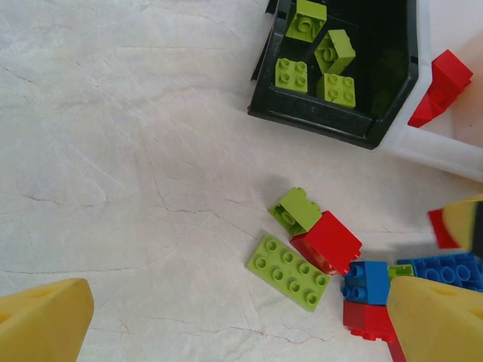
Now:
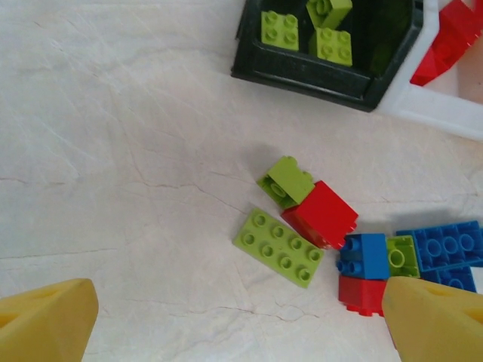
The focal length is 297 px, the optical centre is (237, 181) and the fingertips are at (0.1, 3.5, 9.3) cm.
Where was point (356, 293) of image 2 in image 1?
[360, 317]
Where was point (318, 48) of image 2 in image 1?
[326, 91]
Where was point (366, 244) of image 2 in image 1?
[369, 271]
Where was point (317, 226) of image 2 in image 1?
[324, 253]
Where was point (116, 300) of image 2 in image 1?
[136, 317]
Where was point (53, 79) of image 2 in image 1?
[89, 112]
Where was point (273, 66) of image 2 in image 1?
[286, 107]
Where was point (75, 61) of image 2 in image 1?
[108, 96]
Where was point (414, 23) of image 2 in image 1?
[411, 74]
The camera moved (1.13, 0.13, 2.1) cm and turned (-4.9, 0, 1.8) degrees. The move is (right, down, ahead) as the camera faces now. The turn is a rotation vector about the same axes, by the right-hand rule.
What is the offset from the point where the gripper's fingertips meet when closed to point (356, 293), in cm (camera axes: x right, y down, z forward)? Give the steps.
Match in image 1: (360, 317)
Lens distortion: small
Corrected for the turn = (360, 317) rotated by (4.9, 0, -1.8) degrees = (360, 284)
Parallax in y = 284 − 293 = -9 px, too small to triangulate
Estimated depth ≈ 21.1 cm
Right of the camera ≈ 8.6 cm
Down from the camera ≈ 8.0 cm
Offset = (right, down, depth) − fingertips = (8.6, 8.0, 21.1) − (0.1, 3.5, 9.3) = (8.5, 4.5, 11.8) cm
Between the fingers? no
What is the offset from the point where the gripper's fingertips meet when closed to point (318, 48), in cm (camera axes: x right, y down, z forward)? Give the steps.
Match in image 1: (326, 91)
Lens distortion: small
Corrected for the turn = (326, 91) rotated by (4.9, 0, -1.8) degrees = (325, 60)
Parallax in y = 60 − 48 = 12 px
Pixels from centre = 60 − 181 = -121 px
Depth = (focal length × move down − pixels from centre × move ahead) ÷ parallax = (297 × 0.13 − (-121) × 2.1) ÷ 12 = (38.61 − (-254.1)) ÷ 12 = 292.71 ÷ 12 = 24.4 cm
Right of the camera ≈ 6.8 cm
Down from the camera ≈ -11.1 cm
Offset = (right, down, depth) − fingertips = (6.8, -11.1, 24.4) − (0.1, 3.5, 9.3) = (6.7, -14.6, 15.1) cm
Between the fingers? no
